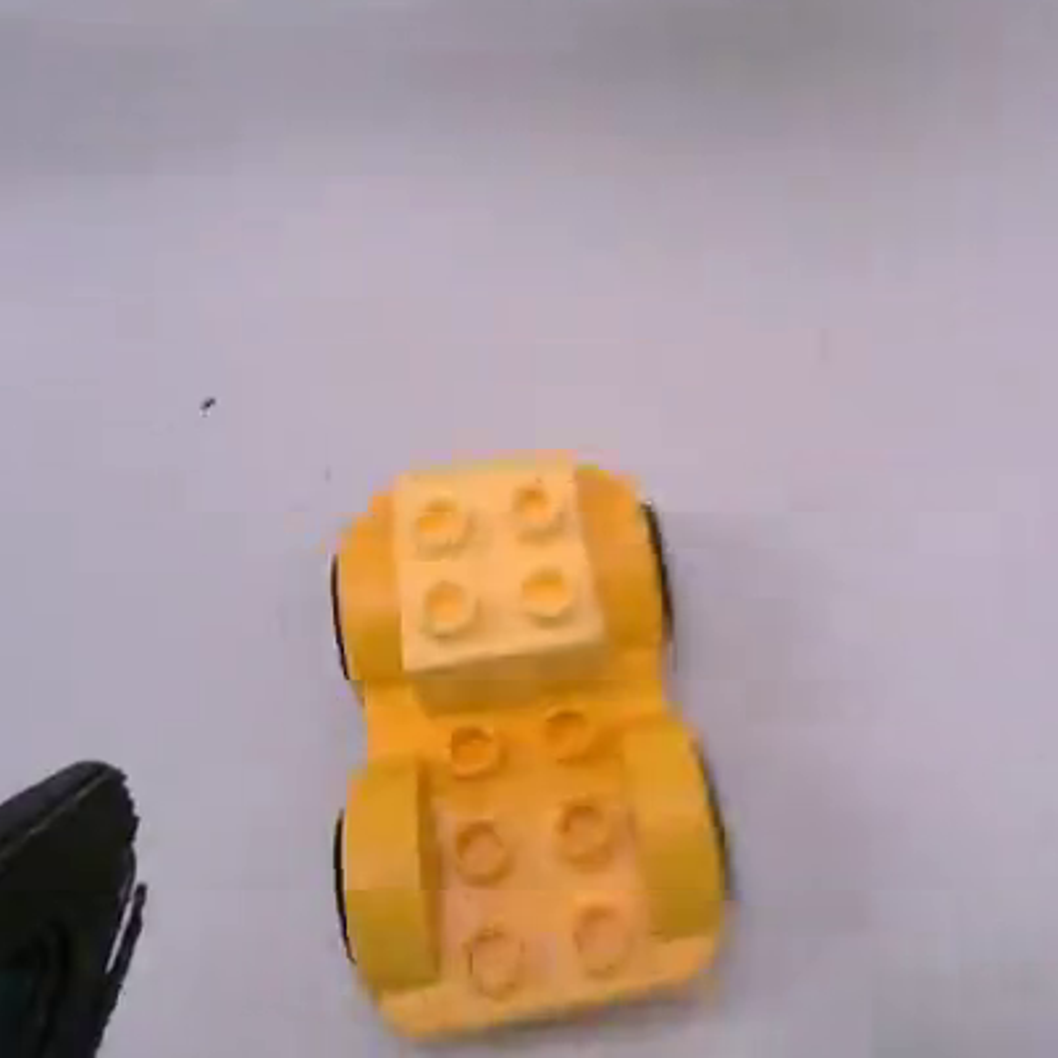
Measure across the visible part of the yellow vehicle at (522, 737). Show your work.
Actual size: about 5.3 cm
Edges: (361, 766), (679, 710)
Size in the image = sqrt((679 - 361)^2 + (766 - 710)^2) = 323 px
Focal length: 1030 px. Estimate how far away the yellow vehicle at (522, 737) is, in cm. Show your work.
Depth = focal length * actual size / size in the image = 1030 * 5.3 / 323 = 16.9 cm
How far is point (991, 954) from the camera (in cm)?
17.2
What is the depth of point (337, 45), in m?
0.330
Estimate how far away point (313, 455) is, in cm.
23.4
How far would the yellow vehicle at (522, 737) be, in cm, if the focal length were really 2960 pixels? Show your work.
Depth = focal length * actual size / size in the image = 2960 * 5.3 / 323 = 48.6 cm
